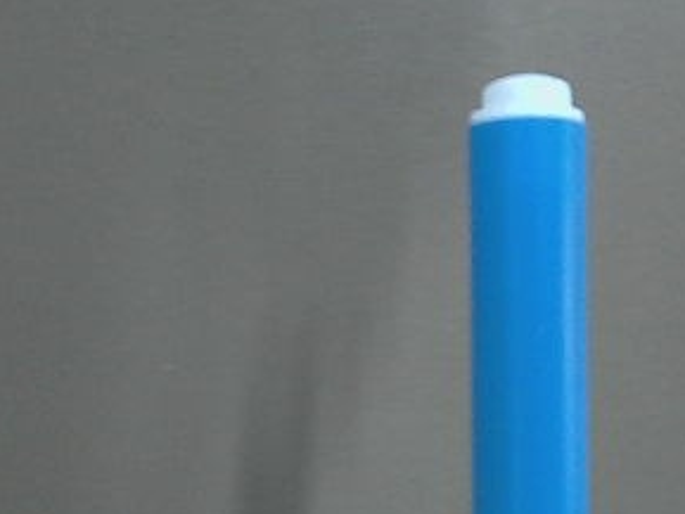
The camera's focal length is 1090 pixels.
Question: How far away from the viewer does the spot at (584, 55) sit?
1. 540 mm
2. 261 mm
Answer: 2

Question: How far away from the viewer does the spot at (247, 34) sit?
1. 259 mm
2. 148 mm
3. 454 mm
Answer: 1

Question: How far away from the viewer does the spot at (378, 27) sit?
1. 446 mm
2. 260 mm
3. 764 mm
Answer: 2

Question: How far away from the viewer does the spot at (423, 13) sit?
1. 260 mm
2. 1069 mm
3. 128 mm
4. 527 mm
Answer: 1

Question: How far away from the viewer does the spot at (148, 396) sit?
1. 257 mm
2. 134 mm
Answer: 1

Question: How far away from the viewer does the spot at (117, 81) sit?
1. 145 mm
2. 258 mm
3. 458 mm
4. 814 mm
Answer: 2

